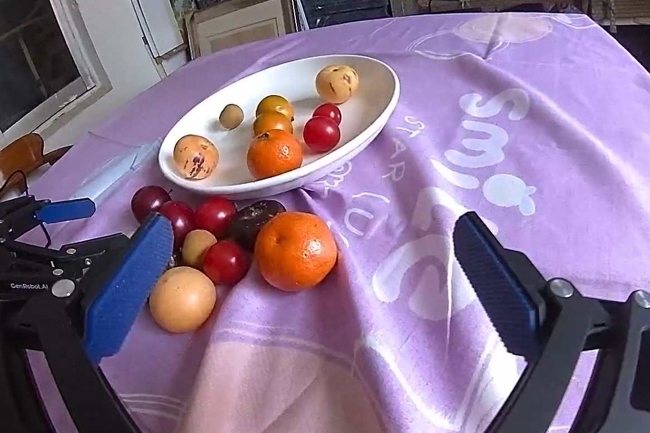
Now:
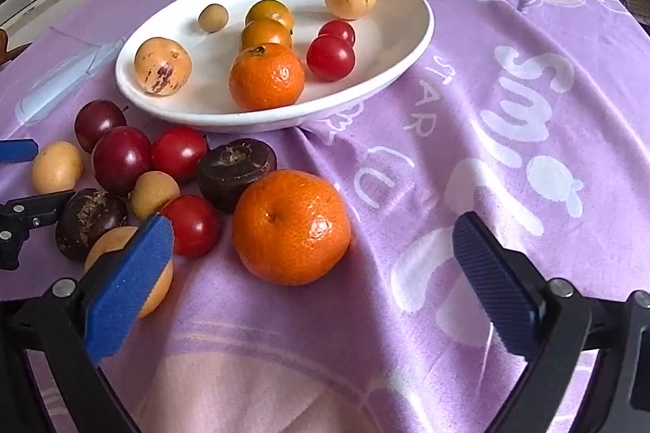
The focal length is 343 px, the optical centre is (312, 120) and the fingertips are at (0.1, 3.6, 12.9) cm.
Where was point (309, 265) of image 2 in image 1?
[307, 269]
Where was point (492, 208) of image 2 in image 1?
[446, 219]
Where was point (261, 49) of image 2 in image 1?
[266, 134]
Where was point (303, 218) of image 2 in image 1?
[299, 238]
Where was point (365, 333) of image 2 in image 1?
[353, 318]
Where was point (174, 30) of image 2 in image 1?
[202, 129]
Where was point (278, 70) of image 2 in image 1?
[280, 148]
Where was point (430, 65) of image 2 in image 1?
[401, 124]
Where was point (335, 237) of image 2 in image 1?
[326, 251]
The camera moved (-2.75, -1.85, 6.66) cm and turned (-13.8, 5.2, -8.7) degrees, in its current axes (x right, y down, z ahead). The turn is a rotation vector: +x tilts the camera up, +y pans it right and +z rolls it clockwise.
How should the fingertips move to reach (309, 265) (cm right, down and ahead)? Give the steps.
Same point in image 1: (307, 269)
Lens distortion: small
With the camera's turn undone = (307, 269) rotated by (13.8, -5.2, 8.7) degrees = (262, 175)
Parallax in y = 175 - 265 = -90 px
Pixels from centre = 175 - 120 = 55 px
Depth = (focal length · move down - pixels from centre · move ahead) / parallax = (343 · (-1.85) - 55 · 6.66) / (-90) = (-634.55 - 366.3) / (-90) = -1000.85 / (-90) = 11.1 cm
Right of the camera ≈ -0.1 cm
Down from the camera ≈ 5.0 cm
Offset = (right, down, depth) - fingertips = (-0.1, 5.0, 11.1) - (0.1, 3.6, 12.9) = (-0.2, 1.4, -1.8) cm
If I closed now, would that point be between the fingertips? yes
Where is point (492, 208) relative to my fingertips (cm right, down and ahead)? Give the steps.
Same point in image 1: (446, 219)
Lens distortion: too large to triangulate
Depth by eye ≈ 14.0 cm
Right of the camera ≈ 8.4 cm
Down from the camera ≈ 4.1 cm
Offset = (right, down, depth) - fingertips = (8.4, 4.1, 14.0) - (0.1, 3.6, 12.9) = (8.3, 0.5, 1.1) cm
If I closed now, would that point be between the fingertips? no
